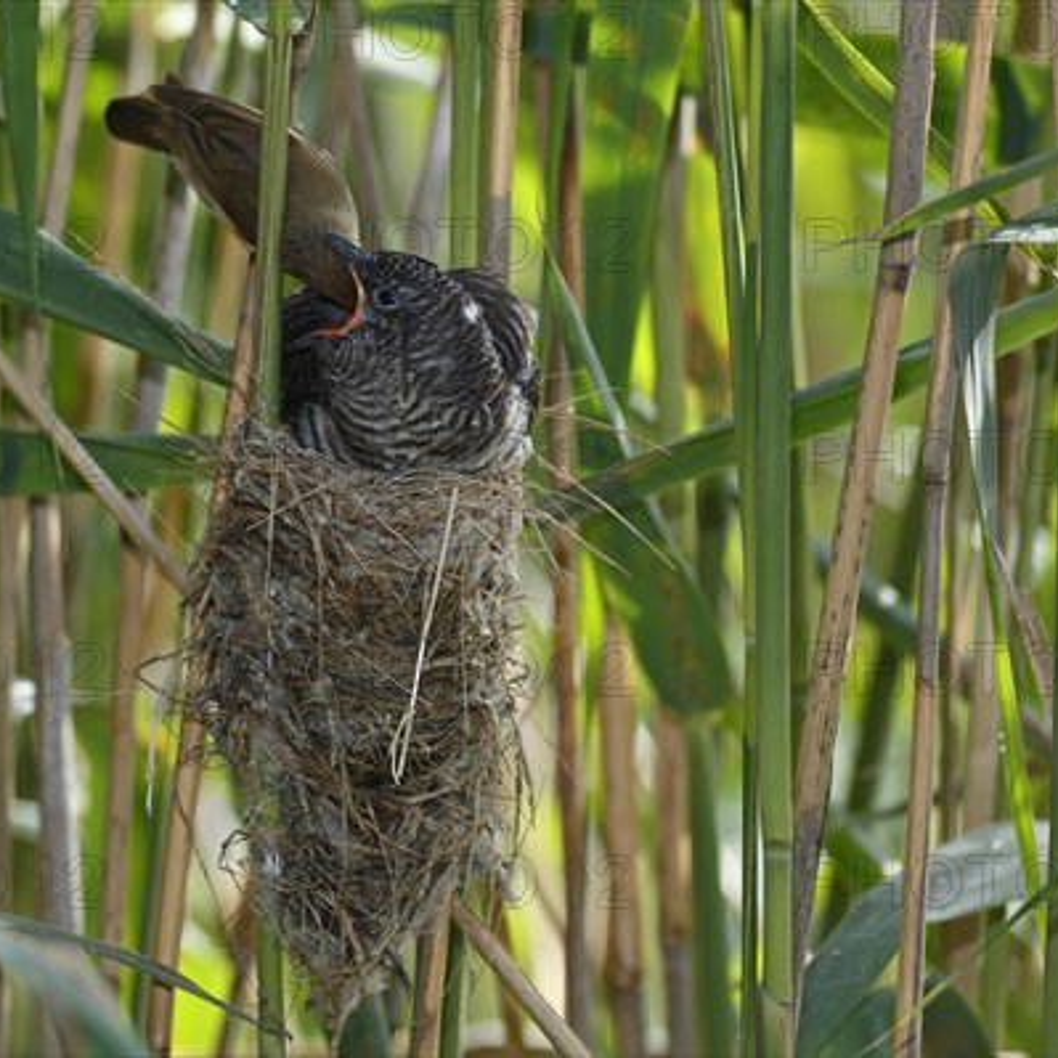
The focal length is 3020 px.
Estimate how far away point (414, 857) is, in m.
0.959
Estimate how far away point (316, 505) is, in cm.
97.0
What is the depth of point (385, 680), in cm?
95.6
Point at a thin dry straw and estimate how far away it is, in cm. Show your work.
Position in the image: (422, 648)
Edge pixels: (396, 783), (457, 489)
Apparent size = √((457 − 396)² + (783 − 489)²) = 300 px
True size ≈ 9.5 cm
Depth = focal length × true size ÷ apparent size = 3020 × 9.5 ÷ 300 = 95.6 cm
